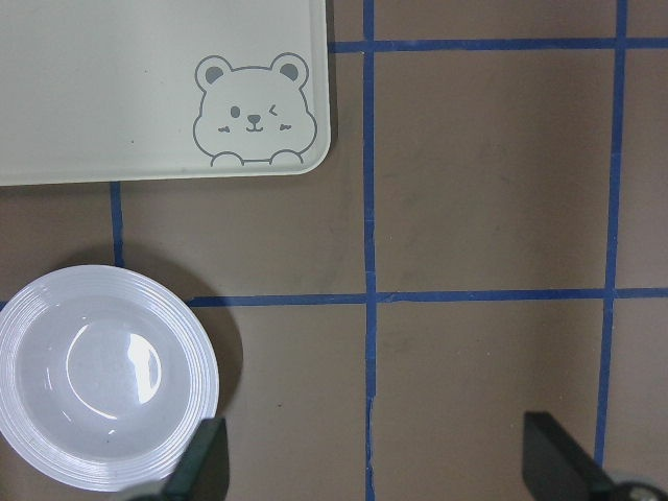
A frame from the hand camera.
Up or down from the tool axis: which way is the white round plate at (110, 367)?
To aim directly at the white round plate at (110, 367), the end effector must shift, in its own frame, down.

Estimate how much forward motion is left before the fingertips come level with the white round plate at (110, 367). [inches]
The axial distance from the jaws to the white round plate at (110, 367) is 12.3 in.

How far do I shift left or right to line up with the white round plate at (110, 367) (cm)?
Laterally, the white round plate at (110, 367) lies away from the gripper tips by 23.7 cm to the left.

